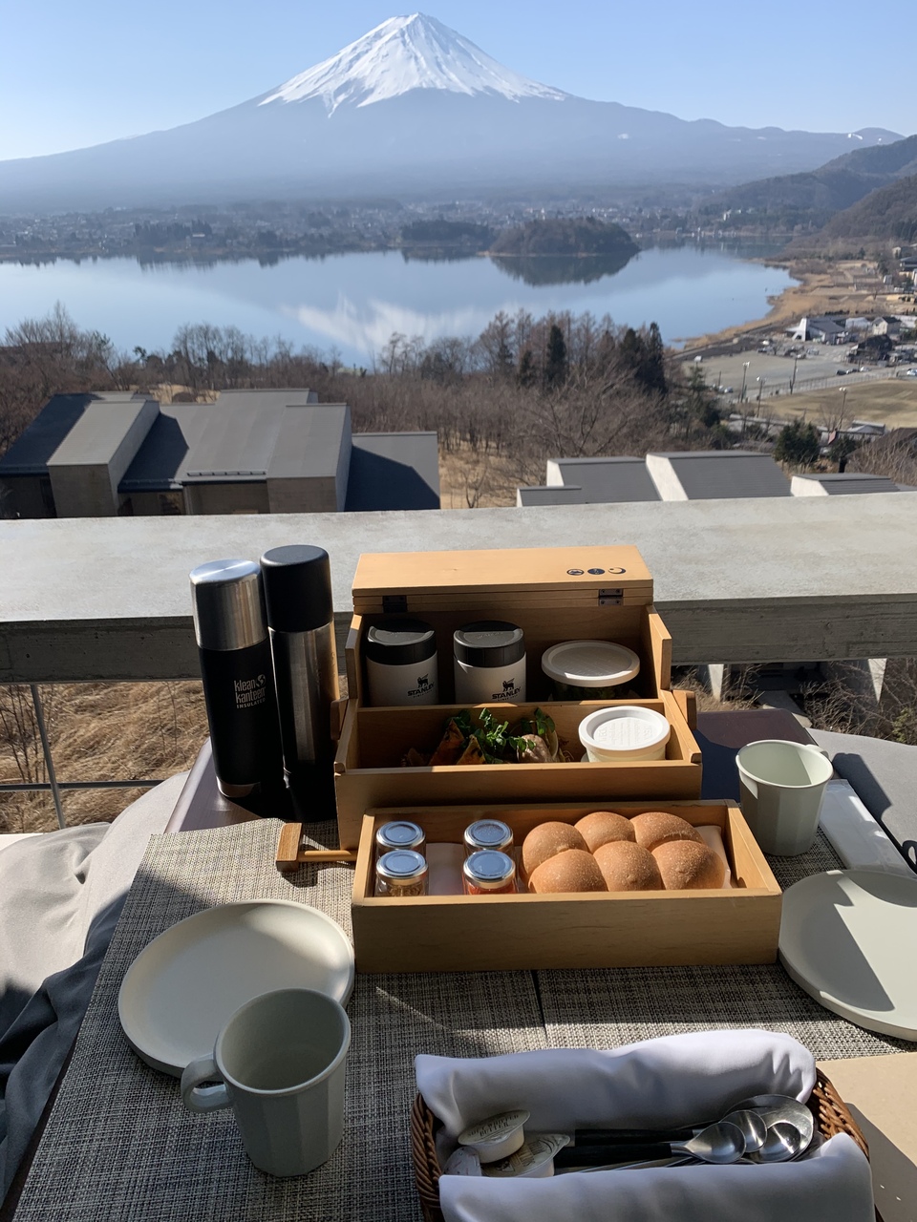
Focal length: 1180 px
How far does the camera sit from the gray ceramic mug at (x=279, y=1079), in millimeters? 746 mm
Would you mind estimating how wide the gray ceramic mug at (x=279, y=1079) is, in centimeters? 10.0 cm
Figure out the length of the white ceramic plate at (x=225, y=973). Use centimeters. 18.1 cm
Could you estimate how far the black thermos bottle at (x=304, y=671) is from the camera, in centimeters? 107.1 cm
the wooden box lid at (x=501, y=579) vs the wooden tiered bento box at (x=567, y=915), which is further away the wooden box lid
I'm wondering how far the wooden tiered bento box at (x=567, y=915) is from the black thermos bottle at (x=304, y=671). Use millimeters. 341 mm
